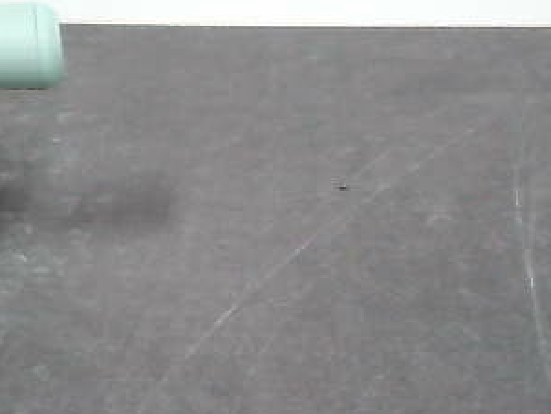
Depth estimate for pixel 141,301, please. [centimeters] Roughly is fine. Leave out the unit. 36
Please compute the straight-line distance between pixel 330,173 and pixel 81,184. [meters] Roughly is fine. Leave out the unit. 0.14
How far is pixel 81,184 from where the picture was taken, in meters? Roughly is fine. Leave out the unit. 0.45
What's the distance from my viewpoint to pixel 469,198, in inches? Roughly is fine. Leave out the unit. 18
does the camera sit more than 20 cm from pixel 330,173 Yes
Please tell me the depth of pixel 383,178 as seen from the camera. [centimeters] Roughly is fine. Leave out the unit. 47
